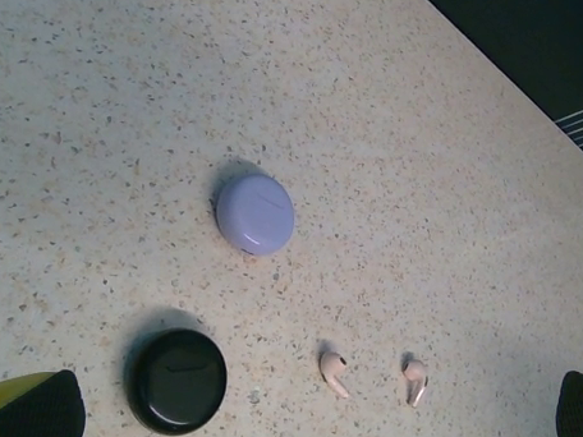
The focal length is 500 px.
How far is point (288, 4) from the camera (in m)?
0.376
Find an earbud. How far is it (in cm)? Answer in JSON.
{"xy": [331, 364], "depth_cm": 30.6}
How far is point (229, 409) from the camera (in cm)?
26.5
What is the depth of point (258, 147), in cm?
32.3
